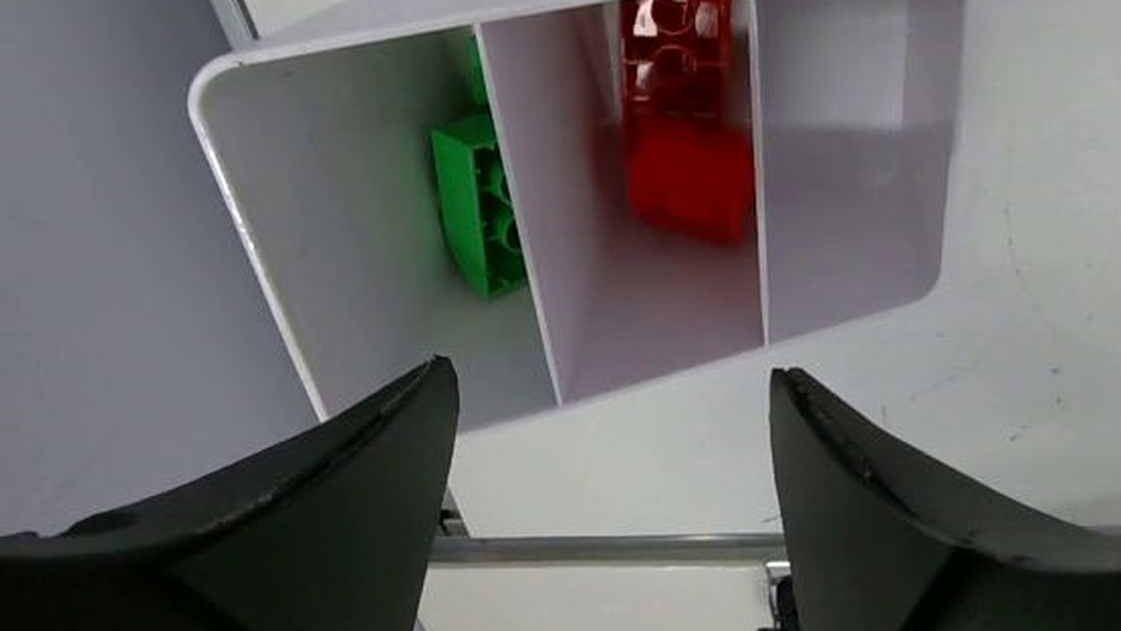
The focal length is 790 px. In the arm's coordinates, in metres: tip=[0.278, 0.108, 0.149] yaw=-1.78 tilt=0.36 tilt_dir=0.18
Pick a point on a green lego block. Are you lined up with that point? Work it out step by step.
Green lego block: pixel (476, 210)
Going straight down, the gripper lands at: (674, 169)
Error right in the picture ~ -0.051 m
Error up in the picture ~ -0.004 m
Picture right, in the arm's axes = (cos(yaw), sin(yaw)) = (cos(-1.78), sin(-1.78)) = (-0.208, -0.978)
Picture up, in the arm's axes = (-sin(yaw), cos(yaw)) = (0.978, -0.208)
Move = error right * picture right + error up * picture up = -0.051 * (-0.208, -0.978) + (-0.004) * (0.978, -0.208) = (0.007, 0.051) m
Goal = tip + move = (0.278, 0.108) + (0.007, 0.051) = (0.285, 0.159) m
Distance to move = sqrt(0.007**2 + 0.051**2) = 0.051 m
Lined up (within 0.02 m)? 0.051 >= 0.02, so no
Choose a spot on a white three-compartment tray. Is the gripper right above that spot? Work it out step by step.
White three-compartment tray: pixel (315, 119)
Going straight down, the gripper lands at: (674, 169)
Error right in the picture ~ -0.073 m
Error up in the picture ~ 0.034 m
Picture right, in the arm's axes = (cos(yaw), sin(yaw)) = (cos(-1.78), sin(-1.78)) = (-0.208, -0.978)
Picture up, in the arm's axes = (-sin(yaw), cos(yaw)) = (0.978, -0.208)
Move = error right * picture right + error up * picture up = -0.073 * (-0.208, -0.978) + 0.034 * (0.978, -0.208) = (0.048, 0.064) m
Goal = tip + move = (0.278, 0.108) + (0.048, 0.064) = (0.326, 0.172) m
Distance to move = sqrt(0.048**2 + 0.064**2) = 0.080 m
Lined up (within 0.02 m)? 0.080 >= 0.02, so no
